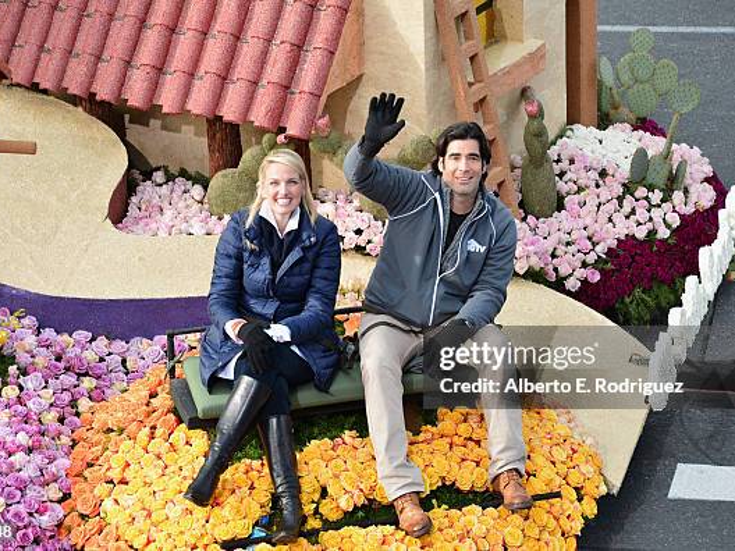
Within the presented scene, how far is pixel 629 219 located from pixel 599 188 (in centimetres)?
36

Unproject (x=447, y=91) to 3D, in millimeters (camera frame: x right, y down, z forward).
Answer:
(474, -1092, 8890)

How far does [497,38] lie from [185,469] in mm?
4446

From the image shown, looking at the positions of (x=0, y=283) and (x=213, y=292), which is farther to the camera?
(x=0, y=283)

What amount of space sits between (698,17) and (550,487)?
8.75m

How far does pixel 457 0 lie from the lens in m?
8.63

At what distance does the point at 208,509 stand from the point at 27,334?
6.11 feet

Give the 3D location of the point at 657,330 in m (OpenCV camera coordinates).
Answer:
(1.69, 0.32, 8.75)

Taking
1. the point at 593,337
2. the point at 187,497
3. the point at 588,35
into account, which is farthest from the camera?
the point at 588,35

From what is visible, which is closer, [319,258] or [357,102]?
[319,258]

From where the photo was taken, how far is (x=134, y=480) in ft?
21.4

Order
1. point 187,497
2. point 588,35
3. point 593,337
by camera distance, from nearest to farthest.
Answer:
point 187,497, point 593,337, point 588,35

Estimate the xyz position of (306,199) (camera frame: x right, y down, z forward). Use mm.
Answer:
(-261, -327, 6458)

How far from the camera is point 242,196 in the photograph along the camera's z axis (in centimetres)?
887

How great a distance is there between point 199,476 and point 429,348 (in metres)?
1.16

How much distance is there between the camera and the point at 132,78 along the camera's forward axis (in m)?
8.93

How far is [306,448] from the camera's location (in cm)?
656

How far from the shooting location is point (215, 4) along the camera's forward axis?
8895 mm

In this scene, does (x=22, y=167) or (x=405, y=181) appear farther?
(x=22, y=167)

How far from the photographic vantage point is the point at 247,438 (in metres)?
6.67

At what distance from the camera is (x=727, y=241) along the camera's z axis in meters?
9.27

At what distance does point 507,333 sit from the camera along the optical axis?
7827 mm

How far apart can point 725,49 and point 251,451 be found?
26.9 ft
